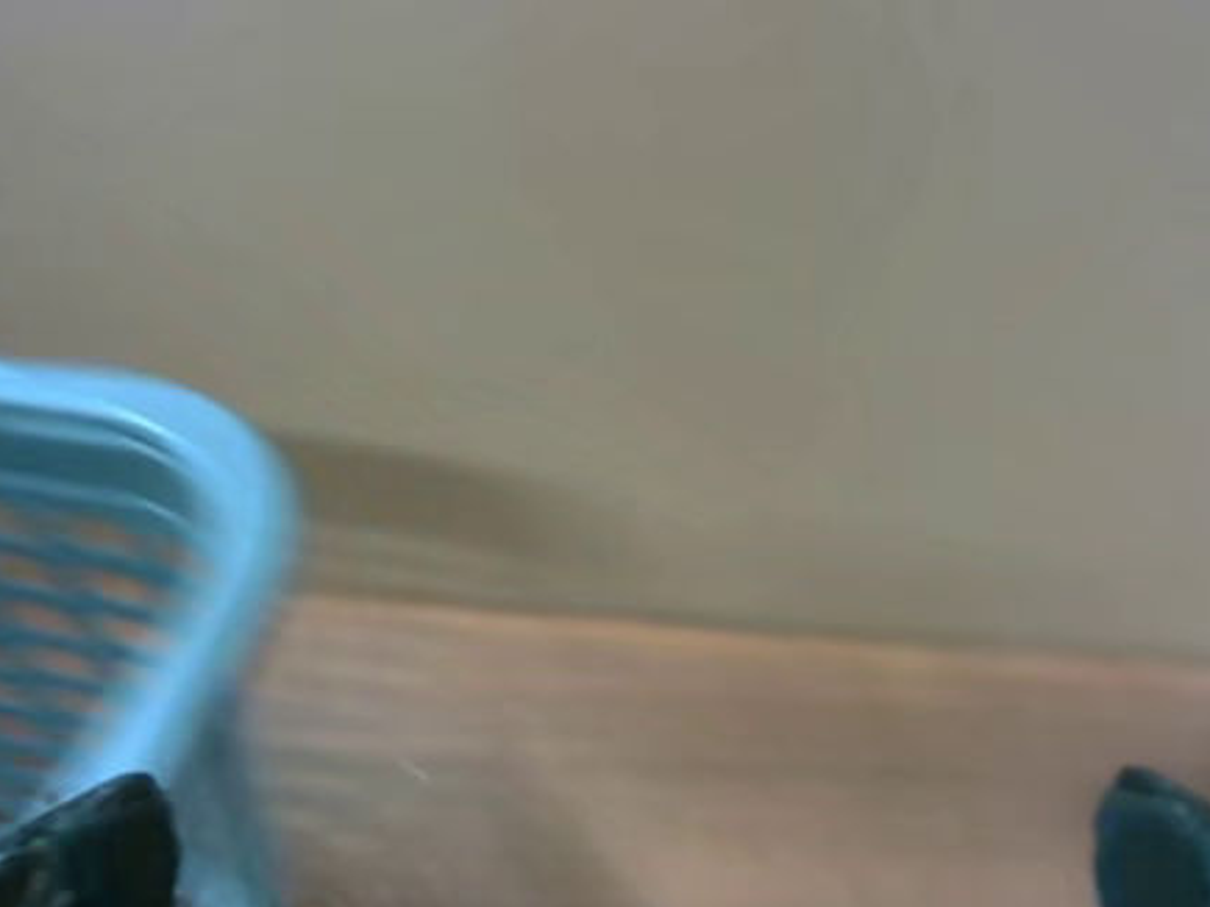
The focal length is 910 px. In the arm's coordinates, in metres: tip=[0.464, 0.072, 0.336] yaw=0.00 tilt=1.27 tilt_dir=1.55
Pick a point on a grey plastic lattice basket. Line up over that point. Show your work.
Grey plastic lattice basket: at (20, 518)
Where the gripper would land: below the picture
Offset right in the picture ≈ -0.187 m
Offset up in the picture ≈ 0.153 m
Picture right, in the arm's axes = (cos(yaw), sin(yaw)) = (cos(0.00), sin(0.00)) = (1.000, 0.000)
Picture up, in the arm's axes = (-sin(yaw), cos(yaw)) = (0.000, 1.000)
Move = offset right × picture right + offset up × picture up = -0.187 × (1.000, 0.000) + 0.153 × (0.000, 1.000) = (-0.187, 0.153) m
Target = tip + move = (0.464, 0.072) + (-0.187, 0.153) = (0.277, 0.225) m
Length of the move = √((-0.187)² + 0.153²) = 0.242 m
Lined up already (within 0.02 m)? 0.242 ≥ 0.02, so no
